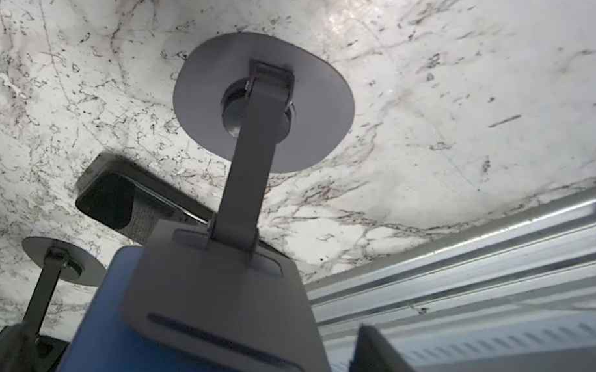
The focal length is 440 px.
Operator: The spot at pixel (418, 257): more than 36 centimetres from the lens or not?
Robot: Nope.
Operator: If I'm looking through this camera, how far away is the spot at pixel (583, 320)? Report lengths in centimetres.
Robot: Its depth is about 31.1 centimetres.
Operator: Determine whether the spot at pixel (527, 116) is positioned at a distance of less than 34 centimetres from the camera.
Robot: Yep.
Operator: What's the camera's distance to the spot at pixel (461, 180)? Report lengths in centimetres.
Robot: Depth: 23.1 centimetres.
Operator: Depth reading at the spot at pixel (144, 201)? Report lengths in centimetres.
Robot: About 26.3 centimetres.
